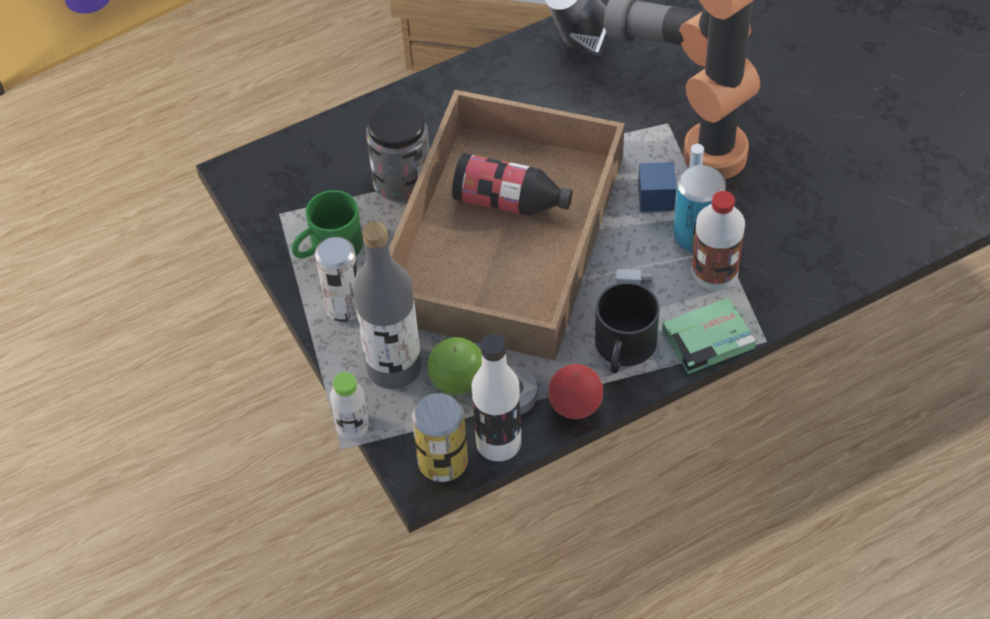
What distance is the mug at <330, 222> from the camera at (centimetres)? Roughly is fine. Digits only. 251
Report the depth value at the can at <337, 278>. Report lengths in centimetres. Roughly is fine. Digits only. 232
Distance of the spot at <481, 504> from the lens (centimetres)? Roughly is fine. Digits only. 302
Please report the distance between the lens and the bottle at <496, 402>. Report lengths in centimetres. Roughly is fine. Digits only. 216
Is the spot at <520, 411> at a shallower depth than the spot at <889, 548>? yes
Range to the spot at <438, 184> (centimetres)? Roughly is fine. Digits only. 255
